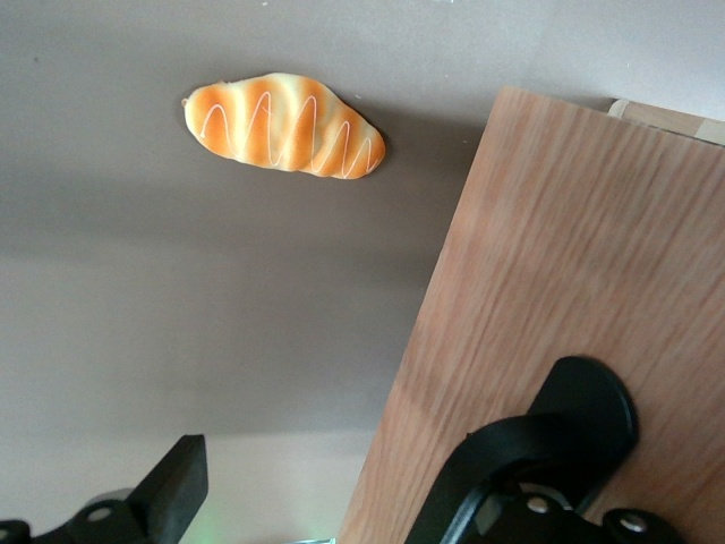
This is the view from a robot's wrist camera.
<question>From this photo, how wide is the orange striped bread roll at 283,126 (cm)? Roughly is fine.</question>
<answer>6 centimetres.</answer>
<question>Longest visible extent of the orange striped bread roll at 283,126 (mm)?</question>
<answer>133 millimetres.</answer>
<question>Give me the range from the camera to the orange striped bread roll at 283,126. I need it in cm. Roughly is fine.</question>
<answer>28 centimetres.</answer>
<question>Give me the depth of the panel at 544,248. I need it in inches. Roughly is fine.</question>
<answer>6 inches.</answer>
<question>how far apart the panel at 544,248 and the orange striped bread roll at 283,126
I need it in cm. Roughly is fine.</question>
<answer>19 centimetres.</answer>
